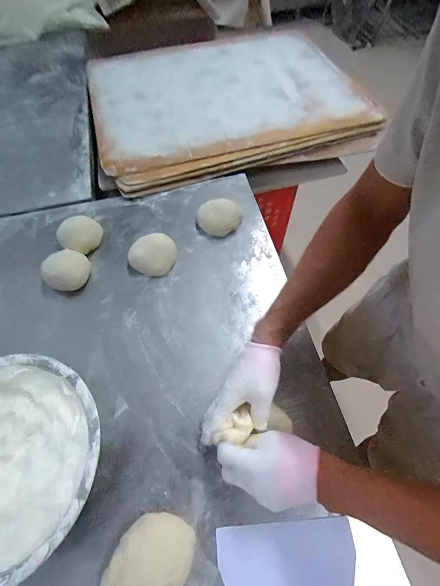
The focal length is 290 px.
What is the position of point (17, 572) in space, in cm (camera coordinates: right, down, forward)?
(-24.1, 33.4, 35.1)

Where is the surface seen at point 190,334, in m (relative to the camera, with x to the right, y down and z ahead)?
(-0.057, 0.081, 0.572)

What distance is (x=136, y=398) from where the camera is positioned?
0.517 m

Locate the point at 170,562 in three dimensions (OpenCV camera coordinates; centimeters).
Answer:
(-6.7, 36.5, 39.7)

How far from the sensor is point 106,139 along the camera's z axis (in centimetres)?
82.8

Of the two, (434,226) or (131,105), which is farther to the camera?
(131,105)

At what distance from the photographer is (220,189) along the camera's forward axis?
0.759 meters

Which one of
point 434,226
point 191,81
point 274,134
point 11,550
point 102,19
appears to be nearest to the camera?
point 434,226

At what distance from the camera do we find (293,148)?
0.797 metres

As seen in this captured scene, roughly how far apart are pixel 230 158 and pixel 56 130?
59.2cm

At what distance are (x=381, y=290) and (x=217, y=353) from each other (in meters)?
0.352

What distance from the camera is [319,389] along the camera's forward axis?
0.531 metres

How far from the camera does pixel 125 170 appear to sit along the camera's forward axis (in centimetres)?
74.5

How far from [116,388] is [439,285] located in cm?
50.1

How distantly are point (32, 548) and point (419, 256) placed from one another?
58.8 cm

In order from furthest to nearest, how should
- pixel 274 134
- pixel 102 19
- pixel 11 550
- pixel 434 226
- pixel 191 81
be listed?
pixel 102 19 > pixel 191 81 > pixel 274 134 > pixel 11 550 > pixel 434 226

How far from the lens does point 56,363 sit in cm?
46.8

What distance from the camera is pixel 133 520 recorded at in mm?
437

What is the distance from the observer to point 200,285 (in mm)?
624

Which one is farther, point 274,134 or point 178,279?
point 274,134

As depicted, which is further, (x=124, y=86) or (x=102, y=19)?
(x=102, y=19)

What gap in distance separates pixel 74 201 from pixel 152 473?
0.664 metres

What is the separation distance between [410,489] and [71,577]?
1.523ft
